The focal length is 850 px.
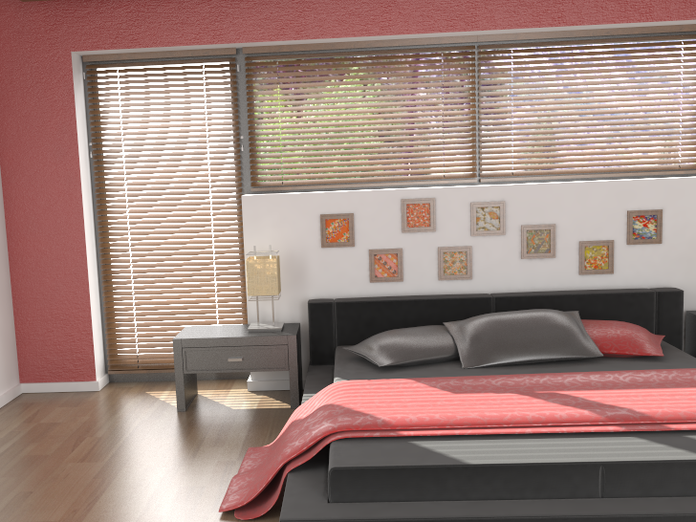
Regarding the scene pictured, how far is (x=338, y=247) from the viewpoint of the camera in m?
5.10

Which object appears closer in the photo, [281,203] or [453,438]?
[453,438]

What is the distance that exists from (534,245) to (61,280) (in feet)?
9.54

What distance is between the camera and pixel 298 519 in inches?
108

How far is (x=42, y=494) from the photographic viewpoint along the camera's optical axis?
352cm

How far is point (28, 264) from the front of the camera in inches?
205

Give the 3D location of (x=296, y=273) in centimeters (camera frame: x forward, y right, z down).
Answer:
(512, -31, 8)

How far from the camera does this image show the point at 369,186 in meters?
5.38

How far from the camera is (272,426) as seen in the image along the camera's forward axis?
4420mm

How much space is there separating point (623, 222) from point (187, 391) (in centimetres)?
274

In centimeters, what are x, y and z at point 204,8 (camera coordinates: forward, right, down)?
(506, -86, -150)

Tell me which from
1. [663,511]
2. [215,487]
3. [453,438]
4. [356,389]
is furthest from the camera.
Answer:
[356,389]

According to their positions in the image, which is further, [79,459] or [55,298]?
[55,298]

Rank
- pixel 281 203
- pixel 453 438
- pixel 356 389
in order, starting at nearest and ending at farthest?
pixel 453 438
pixel 356 389
pixel 281 203

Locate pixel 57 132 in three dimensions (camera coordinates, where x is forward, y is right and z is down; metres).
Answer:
(5.13, -1.77, -0.79)

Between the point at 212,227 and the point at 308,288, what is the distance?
76 cm

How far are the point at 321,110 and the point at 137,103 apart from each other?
1159 millimetres

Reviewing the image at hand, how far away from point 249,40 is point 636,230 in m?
2.55

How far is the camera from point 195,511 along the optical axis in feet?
10.8

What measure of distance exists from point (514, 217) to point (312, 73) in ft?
4.98

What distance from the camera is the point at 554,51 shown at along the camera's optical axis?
207 inches

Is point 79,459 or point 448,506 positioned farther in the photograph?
point 79,459

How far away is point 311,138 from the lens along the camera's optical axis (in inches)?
209
